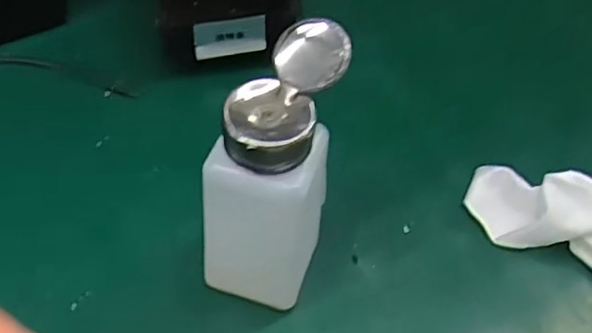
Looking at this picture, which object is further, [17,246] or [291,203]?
[17,246]

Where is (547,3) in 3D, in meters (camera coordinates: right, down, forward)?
(0.229, -0.148, 0.560)

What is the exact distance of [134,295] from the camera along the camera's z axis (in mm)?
337

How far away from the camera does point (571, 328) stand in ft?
1.135

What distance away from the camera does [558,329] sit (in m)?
0.345

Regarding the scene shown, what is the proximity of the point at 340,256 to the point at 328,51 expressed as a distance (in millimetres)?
141

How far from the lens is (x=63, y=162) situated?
40.0cm

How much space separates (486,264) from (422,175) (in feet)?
0.239

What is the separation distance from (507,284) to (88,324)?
236 mm

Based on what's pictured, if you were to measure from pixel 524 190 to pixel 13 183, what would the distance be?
321mm

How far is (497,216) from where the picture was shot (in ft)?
1.251

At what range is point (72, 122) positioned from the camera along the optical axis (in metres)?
0.416

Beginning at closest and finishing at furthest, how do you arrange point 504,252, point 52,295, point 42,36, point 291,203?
point 291,203, point 52,295, point 504,252, point 42,36

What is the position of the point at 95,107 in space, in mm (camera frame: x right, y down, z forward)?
(-138, -40, 424)

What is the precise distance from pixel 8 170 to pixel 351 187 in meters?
0.219

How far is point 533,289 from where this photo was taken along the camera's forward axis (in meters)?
0.358

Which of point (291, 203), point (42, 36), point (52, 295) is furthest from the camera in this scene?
point (42, 36)

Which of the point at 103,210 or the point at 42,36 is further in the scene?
the point at 42,36

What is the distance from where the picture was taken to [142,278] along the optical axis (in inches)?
13.57

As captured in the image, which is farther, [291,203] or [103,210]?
[103,210]

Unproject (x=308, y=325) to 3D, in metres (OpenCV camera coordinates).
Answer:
(0.007, 0.087, 0.337)

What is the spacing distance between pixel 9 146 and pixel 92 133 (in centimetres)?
5.3

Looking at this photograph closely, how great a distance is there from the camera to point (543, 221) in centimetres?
36.6
